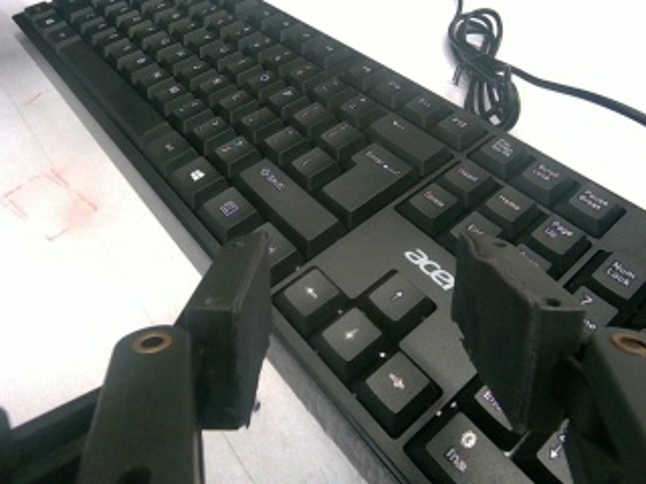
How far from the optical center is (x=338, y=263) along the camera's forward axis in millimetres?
149

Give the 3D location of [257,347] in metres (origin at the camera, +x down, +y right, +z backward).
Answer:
(0.020, -0.012, -0.083)

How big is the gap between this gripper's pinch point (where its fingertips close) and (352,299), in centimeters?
3.1

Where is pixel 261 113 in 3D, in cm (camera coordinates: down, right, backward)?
(-5.7, -2.7, -19.5)

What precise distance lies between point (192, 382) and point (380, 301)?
8.4cm

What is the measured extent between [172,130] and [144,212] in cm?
3.9

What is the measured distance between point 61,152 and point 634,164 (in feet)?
0.899

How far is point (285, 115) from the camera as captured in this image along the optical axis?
196 millimetres

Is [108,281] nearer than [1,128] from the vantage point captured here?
Yes

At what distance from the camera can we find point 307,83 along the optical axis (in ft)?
0.684

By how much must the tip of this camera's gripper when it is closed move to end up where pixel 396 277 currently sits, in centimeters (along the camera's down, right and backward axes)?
(0.5, 1.4, -2.9)

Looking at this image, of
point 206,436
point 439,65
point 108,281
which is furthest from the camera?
point 439,65

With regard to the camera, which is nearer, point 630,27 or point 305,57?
point 305,57

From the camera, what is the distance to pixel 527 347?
2.76 inches

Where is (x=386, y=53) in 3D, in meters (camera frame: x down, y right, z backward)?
(-0.115, 0.039, -0.265)

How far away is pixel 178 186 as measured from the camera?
6.84 inches

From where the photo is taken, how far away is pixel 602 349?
64 mm

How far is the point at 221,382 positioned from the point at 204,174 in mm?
119

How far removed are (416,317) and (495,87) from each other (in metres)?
0.141

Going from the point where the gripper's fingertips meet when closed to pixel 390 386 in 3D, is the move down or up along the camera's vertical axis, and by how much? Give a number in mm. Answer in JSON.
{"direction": "down", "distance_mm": 33}

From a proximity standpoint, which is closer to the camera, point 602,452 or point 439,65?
point 602,452

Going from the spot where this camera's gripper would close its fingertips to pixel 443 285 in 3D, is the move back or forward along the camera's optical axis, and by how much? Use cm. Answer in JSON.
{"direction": "forward", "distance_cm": 3.0}

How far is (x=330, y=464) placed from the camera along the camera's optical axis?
125 millimetres

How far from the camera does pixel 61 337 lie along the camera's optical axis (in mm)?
154

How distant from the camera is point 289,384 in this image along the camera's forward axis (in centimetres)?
13.9

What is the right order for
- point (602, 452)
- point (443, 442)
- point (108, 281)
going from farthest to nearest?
point (108, 281) → point (443, 442) → point (602, 452)

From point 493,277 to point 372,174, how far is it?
0.094 m
